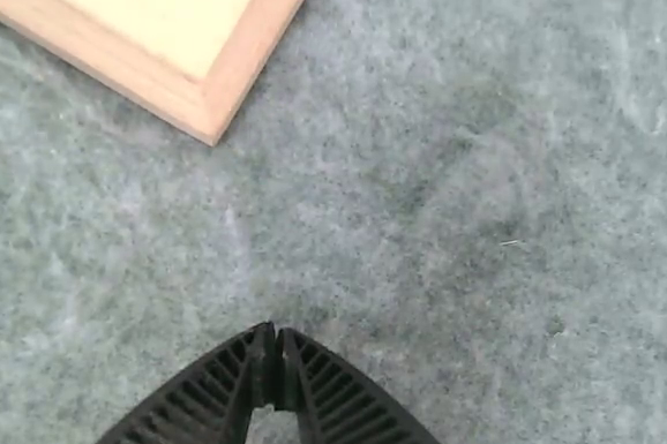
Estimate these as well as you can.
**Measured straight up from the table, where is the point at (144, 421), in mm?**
37 mm

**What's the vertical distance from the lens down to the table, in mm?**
133 mm

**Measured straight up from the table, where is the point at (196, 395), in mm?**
30 mm

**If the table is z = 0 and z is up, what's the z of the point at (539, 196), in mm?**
0 mm

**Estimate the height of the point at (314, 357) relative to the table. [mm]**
22 mm

